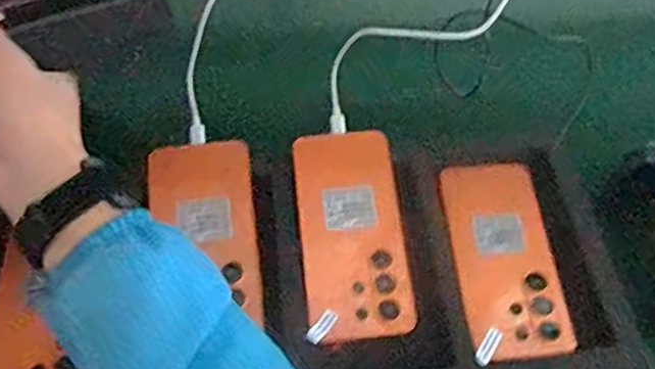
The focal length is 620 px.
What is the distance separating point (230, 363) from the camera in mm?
312

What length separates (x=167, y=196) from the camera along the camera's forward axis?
1.605 feet

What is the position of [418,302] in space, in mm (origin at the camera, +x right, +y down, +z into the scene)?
(68, 88, 450)

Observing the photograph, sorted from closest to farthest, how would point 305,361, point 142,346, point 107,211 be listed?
point 142,346 < point 107,211 < point 305,361

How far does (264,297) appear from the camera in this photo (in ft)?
1.496

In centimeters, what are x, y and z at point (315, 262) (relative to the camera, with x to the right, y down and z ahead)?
(-0.8, 5.9, 46.2)

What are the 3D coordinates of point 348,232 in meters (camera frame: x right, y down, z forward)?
(0.016, 0.038, 0.476)

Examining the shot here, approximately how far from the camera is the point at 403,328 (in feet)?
1.447

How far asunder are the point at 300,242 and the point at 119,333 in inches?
7.02

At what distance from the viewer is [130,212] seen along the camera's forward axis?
35.2cm

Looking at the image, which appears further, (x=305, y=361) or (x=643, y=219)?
(x=643, y=219)

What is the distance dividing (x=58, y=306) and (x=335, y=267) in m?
0.199

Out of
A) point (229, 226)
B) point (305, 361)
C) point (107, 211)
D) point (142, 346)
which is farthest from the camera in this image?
point (229, 226)

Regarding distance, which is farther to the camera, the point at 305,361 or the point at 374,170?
the point at 374,170

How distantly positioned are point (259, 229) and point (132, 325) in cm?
17.3

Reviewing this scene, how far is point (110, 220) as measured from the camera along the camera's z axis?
1.136 feet

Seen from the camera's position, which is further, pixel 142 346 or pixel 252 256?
pixel 252 256

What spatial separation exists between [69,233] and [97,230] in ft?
0.047

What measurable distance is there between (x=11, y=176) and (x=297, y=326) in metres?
0.202

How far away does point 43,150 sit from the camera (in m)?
0.352

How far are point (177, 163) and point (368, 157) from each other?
0.151 metres

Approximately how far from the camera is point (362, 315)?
0.446 m

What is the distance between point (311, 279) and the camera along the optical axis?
0.455 m
